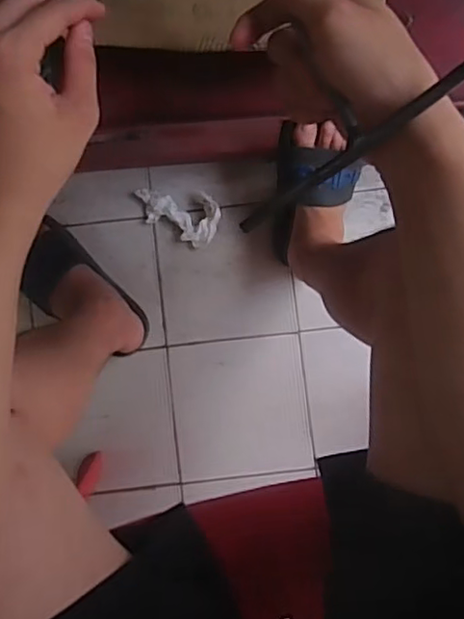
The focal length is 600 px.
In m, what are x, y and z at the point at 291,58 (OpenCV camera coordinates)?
(0.033, -0.141, 0.322)

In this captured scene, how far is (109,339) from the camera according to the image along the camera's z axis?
74.6 centimetres

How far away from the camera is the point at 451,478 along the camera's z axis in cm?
34.3

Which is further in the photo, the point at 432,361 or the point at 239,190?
the point at 239,190

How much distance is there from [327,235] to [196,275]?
0.218 m

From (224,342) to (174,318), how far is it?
8.2 cm

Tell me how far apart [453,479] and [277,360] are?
0.561m

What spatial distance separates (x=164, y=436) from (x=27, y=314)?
0.267 meters

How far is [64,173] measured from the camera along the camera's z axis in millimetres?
325

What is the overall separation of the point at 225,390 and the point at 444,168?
2.148 feet

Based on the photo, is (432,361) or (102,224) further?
(102,224)

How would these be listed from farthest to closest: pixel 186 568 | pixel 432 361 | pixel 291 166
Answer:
pixel 291 166 > pixel 186 568 > pixel 432 361

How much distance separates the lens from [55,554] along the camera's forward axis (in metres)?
0.416

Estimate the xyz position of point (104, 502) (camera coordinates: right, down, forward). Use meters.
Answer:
(-0.178, 0.262, 0.877)

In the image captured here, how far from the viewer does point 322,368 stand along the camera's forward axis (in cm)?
88.5

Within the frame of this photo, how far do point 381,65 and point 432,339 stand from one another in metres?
0.149

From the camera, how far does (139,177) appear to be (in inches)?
34.35

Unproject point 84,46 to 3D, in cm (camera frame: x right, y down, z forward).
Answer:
(-8.6, -15.2, 33.0)

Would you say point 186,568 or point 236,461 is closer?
point 186,568

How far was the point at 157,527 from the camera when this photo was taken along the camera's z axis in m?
0.507

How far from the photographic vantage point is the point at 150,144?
32.18 inches

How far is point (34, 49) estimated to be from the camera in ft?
0.971

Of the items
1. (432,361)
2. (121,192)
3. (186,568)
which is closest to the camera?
(432,361)
